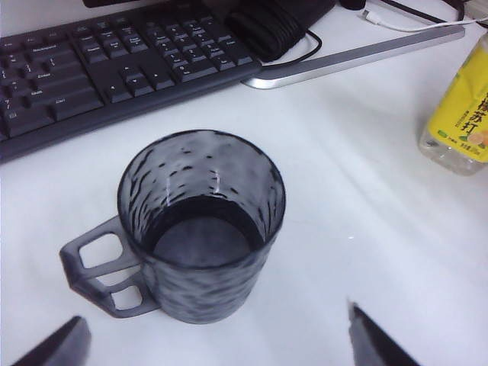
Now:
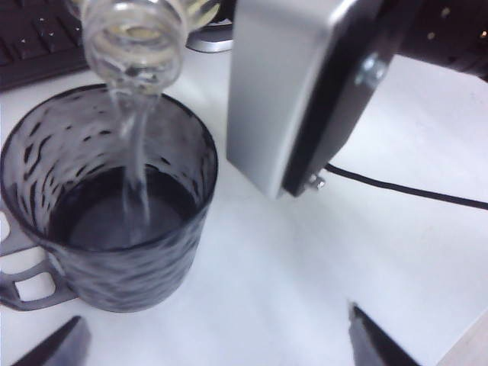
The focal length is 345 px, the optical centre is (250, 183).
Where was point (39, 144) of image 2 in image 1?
[140, 179]
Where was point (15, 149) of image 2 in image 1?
[126, 184]
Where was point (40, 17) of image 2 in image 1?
[125, 66]
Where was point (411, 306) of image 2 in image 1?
[468, 332]
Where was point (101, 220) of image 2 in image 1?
[178, 241]
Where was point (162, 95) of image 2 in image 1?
[236, 138]
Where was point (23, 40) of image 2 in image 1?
[112, 87]
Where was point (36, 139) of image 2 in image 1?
[139, 175]
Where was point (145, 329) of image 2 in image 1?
[215, 339]
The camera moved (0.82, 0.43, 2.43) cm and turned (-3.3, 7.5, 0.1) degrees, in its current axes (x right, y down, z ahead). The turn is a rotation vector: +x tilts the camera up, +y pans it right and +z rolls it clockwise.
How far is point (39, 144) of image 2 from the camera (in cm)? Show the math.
Same point in image 1: (140, 179)
Lens distortion: small
Corrected for the turn = (140, 179) rotated by (3.3, -7.5, -0.1) degrees = (87, 159)
Disparity in x = 87 − 39 = 48 px
Pixels from centre = 87 − 250 = -163 px
Depth = (focal length × move right − pixels from centre × move ahead) ÷ disparity = (345 × 0.82 − (-163) × 2.43) ÷ 48 = (282.9 − (-396.09)) ÷ 48 = 678.99 ÷ 48 = 14.1 cm
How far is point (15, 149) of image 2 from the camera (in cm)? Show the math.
Same point in image 1: (126, 184)
Lens distortion: small
Corrected for the turn = (126, 184) rotated by (3.3, -7.5, -0.1) degrees = (72, 164)
Disparity in x = 72 − 15 = 57 px
Pixels from centre = 72 − 250 = -178 px
Depth = (focal length × move right − pixels from centre × move ahead) ÷ disparity = (345 × 0.82 − (-178) × 2.43) ÷ 57 = (282.9 − (-432.54)) ÷ 57 = 715.44 ÷ 57 = 12.6 cm
